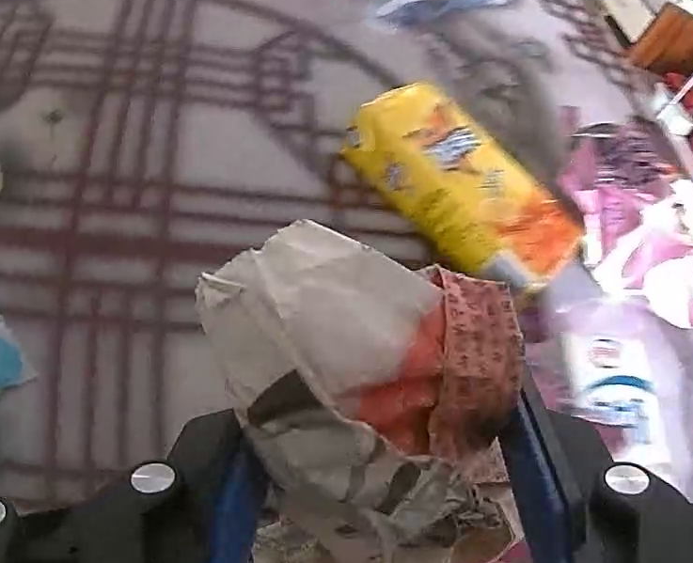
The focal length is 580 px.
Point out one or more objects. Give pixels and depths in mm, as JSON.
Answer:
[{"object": "yellow snack packet", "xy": [456, 179], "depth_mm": 290}, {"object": "crumpled paper bag", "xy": [334, 347], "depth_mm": 89}]

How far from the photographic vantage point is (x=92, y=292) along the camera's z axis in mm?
234

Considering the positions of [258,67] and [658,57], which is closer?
[258,67]

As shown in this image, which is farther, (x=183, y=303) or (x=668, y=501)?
(x=183, y=303)

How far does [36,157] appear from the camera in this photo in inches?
10.05

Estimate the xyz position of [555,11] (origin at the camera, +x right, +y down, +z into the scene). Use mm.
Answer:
(217, -281, 530)

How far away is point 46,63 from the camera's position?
0.285 metres

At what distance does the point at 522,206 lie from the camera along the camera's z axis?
11.58 inches

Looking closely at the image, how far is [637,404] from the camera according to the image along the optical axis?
9.69 inches

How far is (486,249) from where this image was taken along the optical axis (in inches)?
10.95

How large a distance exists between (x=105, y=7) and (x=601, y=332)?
0.371 m

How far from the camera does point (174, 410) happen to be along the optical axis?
0.727 feet

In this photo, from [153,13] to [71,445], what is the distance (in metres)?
0.272

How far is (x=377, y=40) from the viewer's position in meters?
0.391

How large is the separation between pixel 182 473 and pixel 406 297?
1.83 inches

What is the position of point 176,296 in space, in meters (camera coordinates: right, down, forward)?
(-0.075, 0.007, 0.247)

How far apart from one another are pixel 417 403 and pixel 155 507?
0.144 feet

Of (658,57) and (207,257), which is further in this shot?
(658,57)
